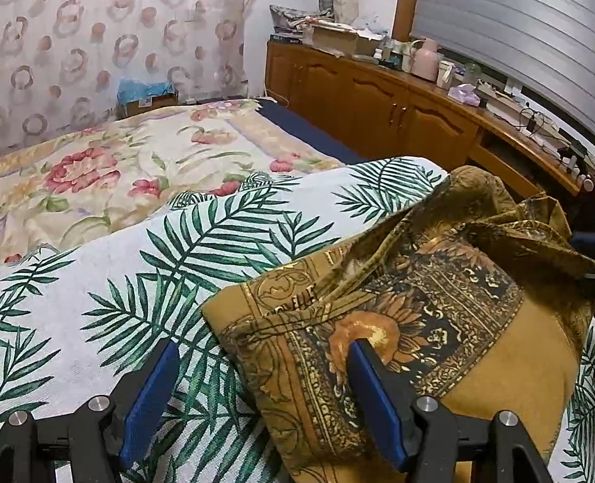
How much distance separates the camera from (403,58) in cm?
138.0

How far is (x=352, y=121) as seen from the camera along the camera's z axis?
4.917 feet

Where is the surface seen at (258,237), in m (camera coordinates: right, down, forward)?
(-0.026, -0.003, 0.204)

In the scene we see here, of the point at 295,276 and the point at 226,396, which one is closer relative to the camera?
the point at 226,396

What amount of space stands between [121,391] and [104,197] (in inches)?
27.95

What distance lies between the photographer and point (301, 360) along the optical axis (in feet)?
0.347

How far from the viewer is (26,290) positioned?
13.4 cm

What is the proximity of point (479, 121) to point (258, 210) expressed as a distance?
117.1 centimetres

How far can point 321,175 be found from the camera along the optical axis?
0.275 metres

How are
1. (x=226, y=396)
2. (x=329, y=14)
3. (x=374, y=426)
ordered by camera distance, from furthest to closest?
(x=329, y=14) > (x=226, y=396) > (x=374, y=426)

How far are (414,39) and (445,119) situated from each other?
754 millimetres

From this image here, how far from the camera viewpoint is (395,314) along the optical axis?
0.131 m

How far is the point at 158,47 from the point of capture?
135.0 centimetres

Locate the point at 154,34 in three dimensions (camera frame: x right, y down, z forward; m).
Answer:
(-0.759, -1.212, 1.288)

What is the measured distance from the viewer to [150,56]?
1.357 metres

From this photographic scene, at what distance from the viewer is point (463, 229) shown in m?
0.173

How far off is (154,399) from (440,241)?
16.6 cm

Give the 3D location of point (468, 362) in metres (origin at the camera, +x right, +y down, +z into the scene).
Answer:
(0.079, 0.052, 0.113)

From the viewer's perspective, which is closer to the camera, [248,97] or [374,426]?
[374,426]

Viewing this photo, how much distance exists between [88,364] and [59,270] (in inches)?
2.99

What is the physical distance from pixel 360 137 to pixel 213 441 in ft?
5.175

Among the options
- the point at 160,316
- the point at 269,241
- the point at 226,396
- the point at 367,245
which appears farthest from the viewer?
the point at 269,241

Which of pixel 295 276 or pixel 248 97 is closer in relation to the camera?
pixel 295 276
